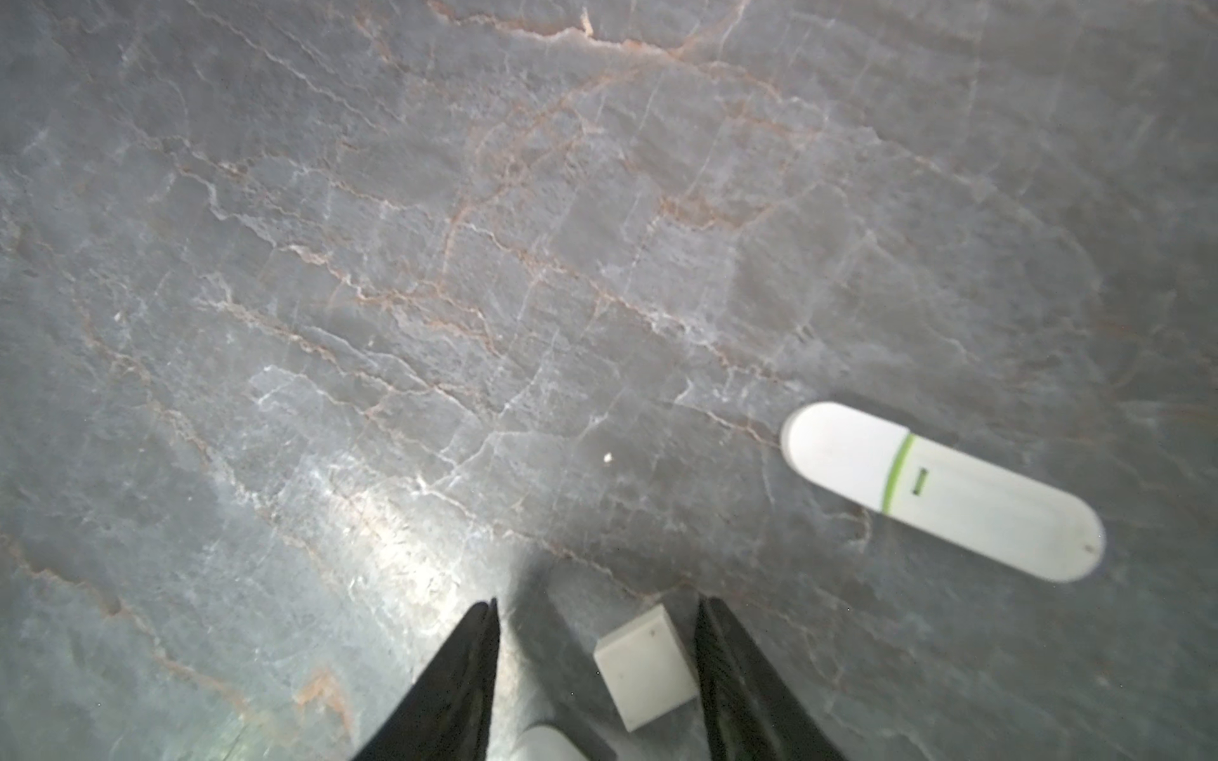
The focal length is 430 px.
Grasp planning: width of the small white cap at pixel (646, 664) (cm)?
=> 2.0 cm
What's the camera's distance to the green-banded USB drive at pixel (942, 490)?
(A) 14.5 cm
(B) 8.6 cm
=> B
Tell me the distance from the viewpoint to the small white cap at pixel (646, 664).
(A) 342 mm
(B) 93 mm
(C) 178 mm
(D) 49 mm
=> B
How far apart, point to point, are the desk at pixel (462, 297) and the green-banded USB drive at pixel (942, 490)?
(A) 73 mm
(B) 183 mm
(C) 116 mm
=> C
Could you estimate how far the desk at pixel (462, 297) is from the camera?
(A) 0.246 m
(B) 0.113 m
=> B
